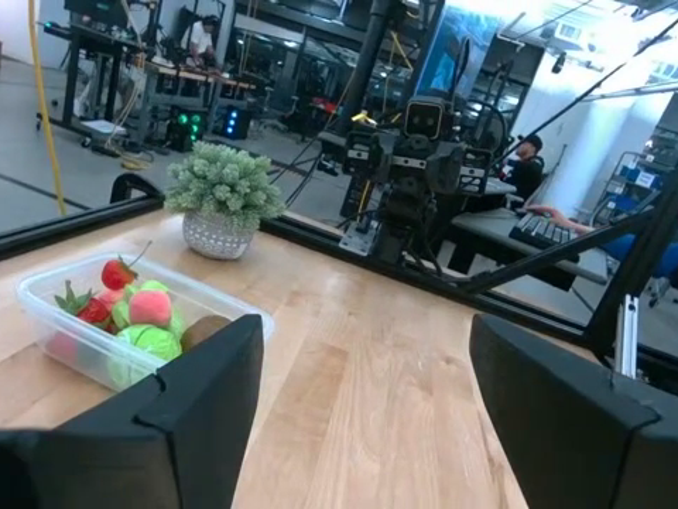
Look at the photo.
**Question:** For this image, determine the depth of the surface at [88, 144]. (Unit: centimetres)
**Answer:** ~363.8 cm.

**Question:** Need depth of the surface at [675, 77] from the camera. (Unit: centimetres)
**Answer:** ~342.1 cm.

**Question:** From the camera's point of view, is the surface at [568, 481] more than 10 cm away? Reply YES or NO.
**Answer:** NO.

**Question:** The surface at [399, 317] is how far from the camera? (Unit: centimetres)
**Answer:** ~61.1 cm.

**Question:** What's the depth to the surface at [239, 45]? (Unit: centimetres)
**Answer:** ~393.3 cm.

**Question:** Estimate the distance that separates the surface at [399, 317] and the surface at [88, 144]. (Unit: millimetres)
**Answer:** ~3812 mm.

